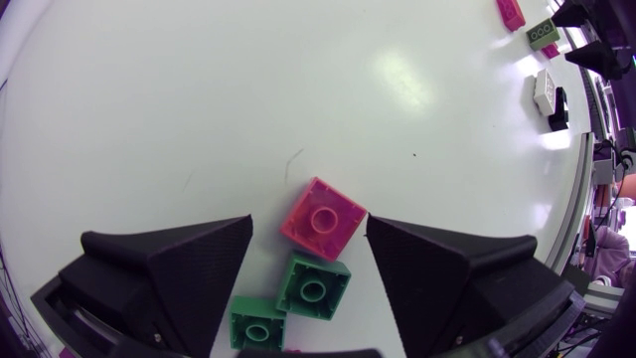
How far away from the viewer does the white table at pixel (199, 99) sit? 12.7 cm
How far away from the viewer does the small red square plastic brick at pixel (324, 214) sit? 10.8 cm
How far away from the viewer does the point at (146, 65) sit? 12.5 cm
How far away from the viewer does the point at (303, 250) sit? 12.5 cm
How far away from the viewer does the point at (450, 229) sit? 13.6 cm
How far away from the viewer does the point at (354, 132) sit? 13.4 cm
